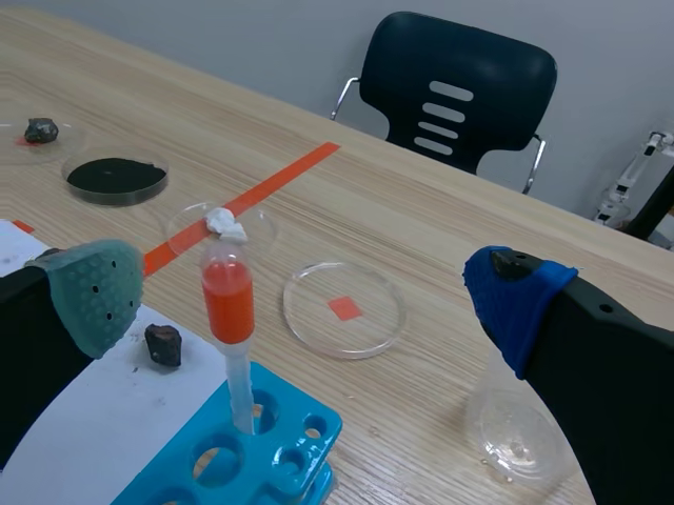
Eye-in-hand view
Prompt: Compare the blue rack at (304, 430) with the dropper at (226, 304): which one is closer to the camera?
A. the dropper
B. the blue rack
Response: A.

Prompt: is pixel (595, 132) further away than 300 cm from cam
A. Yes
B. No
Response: B.

